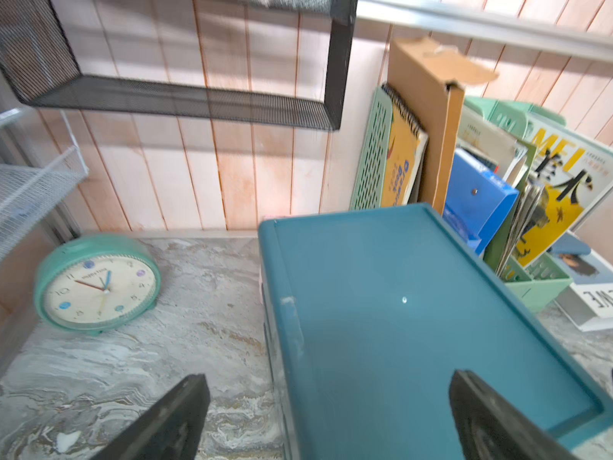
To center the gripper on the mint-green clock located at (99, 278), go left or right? left
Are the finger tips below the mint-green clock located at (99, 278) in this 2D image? yes
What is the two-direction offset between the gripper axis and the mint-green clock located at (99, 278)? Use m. left: 0.288 / down: 0.104
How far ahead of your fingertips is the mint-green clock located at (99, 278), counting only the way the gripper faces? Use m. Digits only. 0.203
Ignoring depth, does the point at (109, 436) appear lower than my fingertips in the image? yes
